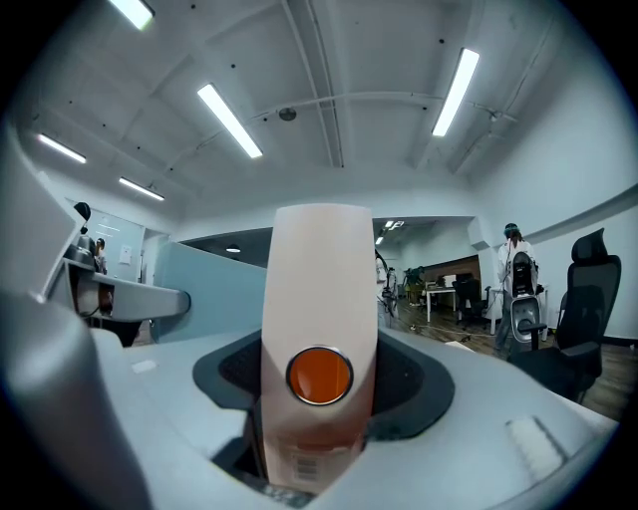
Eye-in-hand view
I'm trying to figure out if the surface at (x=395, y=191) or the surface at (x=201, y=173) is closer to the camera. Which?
Of the surface at (x=395, y=191) and the surface at (x=201, y=173), the one in front from the camera's view is the surface at (x=395, y=191).
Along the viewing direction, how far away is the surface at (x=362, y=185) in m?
Looking through the camera, the surface at (x=362, y=185) is about 2.66m away.
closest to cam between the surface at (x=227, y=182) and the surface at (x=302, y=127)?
When the surface at (x=227, y=182) and the surface at (x=302, y=127) are compared by distance to the camera, the closer is the surface at (x=302, y=127).
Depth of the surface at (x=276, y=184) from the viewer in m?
From where the picture was taken, the surface at (x=276, y=184) is about 3.03m away.
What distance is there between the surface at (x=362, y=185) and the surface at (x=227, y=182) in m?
The segment joining the surface at (x=362, y=185) and the surface at (x=227, y=182) has a length of 3.37m.
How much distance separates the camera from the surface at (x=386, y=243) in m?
The surface at (x=386, y=243) is at a depth of 5.79m.
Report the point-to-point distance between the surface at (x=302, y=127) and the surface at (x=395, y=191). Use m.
Going straight from the surface at (x=302, y=127) to the surface at (x=395, y=191) covers 1.99m.
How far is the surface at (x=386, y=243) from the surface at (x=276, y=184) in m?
The surface at (x=386, y=243) and the surface at (x=276, y=184) are 4.66m apart.
